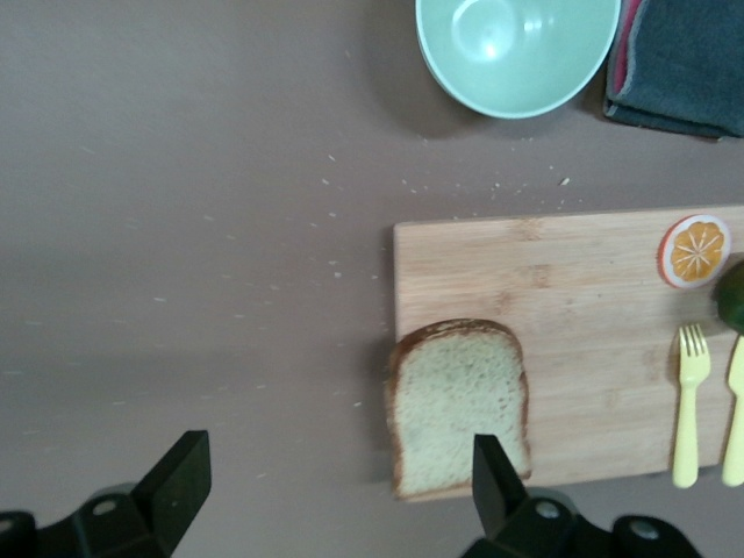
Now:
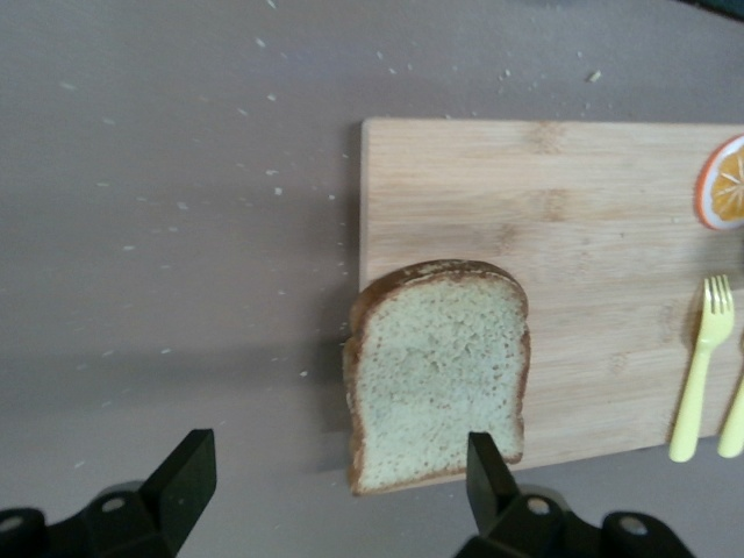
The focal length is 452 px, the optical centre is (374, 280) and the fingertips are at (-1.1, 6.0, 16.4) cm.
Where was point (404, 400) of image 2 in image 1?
[430, 424]
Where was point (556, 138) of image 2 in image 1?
[536, 229]
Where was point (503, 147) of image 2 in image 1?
[496, 237]
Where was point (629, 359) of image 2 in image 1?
[621, 395]
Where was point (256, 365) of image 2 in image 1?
[322, 398]
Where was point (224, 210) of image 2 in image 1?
[301, 289]
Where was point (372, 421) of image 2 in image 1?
[407, 440]
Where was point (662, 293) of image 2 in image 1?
[642, 340]
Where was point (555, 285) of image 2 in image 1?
[547, 335]
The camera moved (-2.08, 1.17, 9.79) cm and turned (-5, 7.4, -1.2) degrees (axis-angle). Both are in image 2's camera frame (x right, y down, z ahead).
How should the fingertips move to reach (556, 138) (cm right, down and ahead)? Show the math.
Match in image 1: (536, 229)
Lens distortion: small
With the camera's turn undone = (536, 229) rotated by (5, -7.4, 1.2) degrees = (476, 194)
Disparity in x = 476 - 556 = -80 px
Pixels from centre = 476 - 374 = 102 px
Depth = (focal length * move right - pixels from centre * move ahead) / disparity = (452 * (-2.08) - 102 * 9.79) / (-80) = (-940.16 - 998.58) / (-80) = -1938.74 / (-80) = 24.2 cm
Right of the camera = (x - centre x) * depth / focal length = (556 - 374) * 24.2 / 452 = 9.7 cm
Down from the camera = (y - centre y) * depth / focal length = (138 - 280) * 24.2 / 452 = -7.6 cm
Offset = (right, down, depth) - fingertips = (9.7, -7.6, 24.2) - (-1.1, 6.0, 16.4) = (10.8, -13.6, 7.8) cm
Would closing now pinch that exact spot? no
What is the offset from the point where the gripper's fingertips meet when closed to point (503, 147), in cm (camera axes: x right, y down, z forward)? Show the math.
Match in image 1: (496, 237)
Lens distortion: small
With the camera's turn undone = (496, 237) rotated by (5, -7.4, 1.2) degrees = (437, 200)
Disparity in x = 437 - 503 = -66 px
Pixels from centre = 437 - 374 = 63 px
Depth = (focal length * move right - pixels from centre * move ahead) / disparity = (452 * (-2.08) - 63 * 9.79) / (-66) = (-940.16 - 616.77) / (-66) = -1556.93 / (-66) = 23.6 cm
Right of the camera = (x - centre x) * depth / focal length = (503 - 374) * 23.6 / 452 = 6.7 cm
Down from the camera = (y - centre y) * depth / focal length = (147 - 280) * 23.6 / 452 = -6.9 cm
Offset = (right, down, depth) - fingertips = (6.7, -6.9, 23.6) - (-1.1, 6.0, 16.4) = (7.8, -12.9, 7.2) cm
Would closing now pinch that exact spot? no
